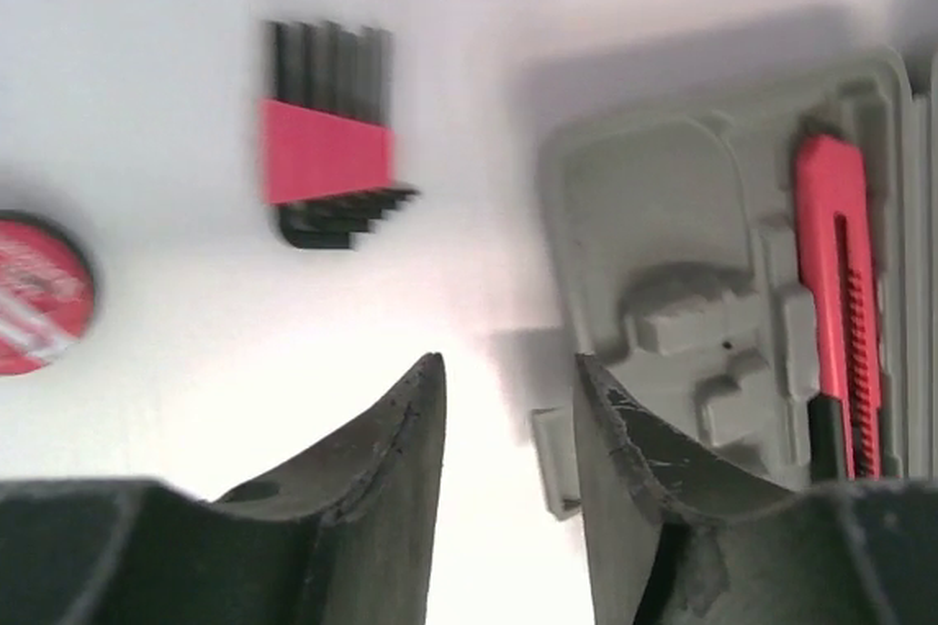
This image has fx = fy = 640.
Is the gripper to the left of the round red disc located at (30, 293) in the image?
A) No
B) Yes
A
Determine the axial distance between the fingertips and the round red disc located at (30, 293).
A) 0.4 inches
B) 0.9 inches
B
